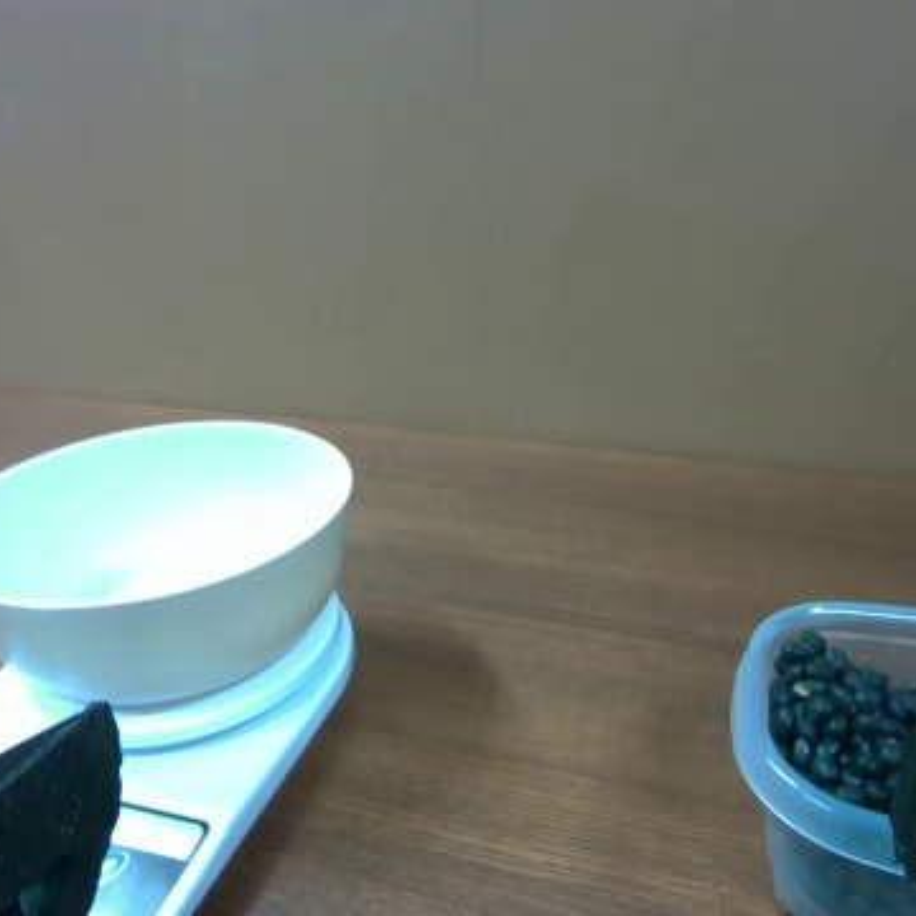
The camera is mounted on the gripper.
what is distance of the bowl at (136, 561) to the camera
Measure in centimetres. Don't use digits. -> forty centimetres
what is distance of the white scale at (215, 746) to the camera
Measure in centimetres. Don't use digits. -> thirty-two centimetres
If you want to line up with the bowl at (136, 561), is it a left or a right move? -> left
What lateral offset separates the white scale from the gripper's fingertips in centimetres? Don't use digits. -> twelve centimetres to the left
